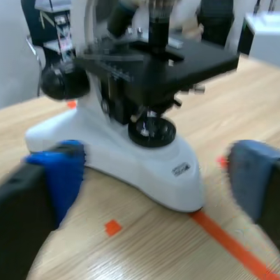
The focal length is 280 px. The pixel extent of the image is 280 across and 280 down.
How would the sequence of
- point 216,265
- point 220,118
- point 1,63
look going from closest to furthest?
1. point 216,265
2. point 220,118
3. point 1,63

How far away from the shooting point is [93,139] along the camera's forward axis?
1.290 ft

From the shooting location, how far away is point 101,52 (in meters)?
0.316

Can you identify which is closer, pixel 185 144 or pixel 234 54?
pixel 234 54

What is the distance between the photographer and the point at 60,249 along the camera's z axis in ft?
1.039

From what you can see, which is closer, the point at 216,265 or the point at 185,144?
the point at 216,265

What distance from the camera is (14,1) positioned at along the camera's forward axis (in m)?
1.354

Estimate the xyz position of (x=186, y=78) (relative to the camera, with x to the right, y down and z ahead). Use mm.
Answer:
(44, -59, 267)

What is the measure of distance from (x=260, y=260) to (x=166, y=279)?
11.2cm

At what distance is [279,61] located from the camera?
1828 mm

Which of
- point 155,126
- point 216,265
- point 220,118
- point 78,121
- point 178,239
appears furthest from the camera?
point 220,118

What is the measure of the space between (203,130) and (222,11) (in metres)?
2.067

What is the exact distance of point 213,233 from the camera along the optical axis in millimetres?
338

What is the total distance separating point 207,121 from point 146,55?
26.7 cm

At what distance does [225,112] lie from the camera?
56.9 centimetres

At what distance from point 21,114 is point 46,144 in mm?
186

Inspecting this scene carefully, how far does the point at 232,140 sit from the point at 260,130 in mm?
69

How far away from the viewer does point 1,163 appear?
43.7 cm

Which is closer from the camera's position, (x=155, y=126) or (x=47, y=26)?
(x=155, y=126)

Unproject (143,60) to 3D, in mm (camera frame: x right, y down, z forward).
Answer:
(3, -83, 295)

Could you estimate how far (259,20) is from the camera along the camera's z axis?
192.6 cm

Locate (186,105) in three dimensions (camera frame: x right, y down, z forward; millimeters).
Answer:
(97, -72, 589)

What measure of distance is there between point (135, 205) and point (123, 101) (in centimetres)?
14.0
